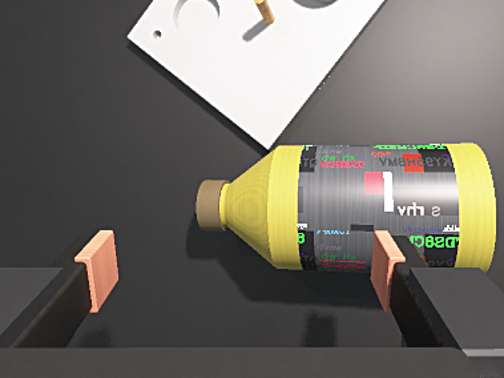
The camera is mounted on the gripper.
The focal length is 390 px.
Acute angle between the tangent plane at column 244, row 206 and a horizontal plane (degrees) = 37
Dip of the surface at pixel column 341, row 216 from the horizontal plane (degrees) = 4
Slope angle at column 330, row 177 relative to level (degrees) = 28
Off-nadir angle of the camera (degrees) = 14
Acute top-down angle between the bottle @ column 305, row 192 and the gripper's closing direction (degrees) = 0
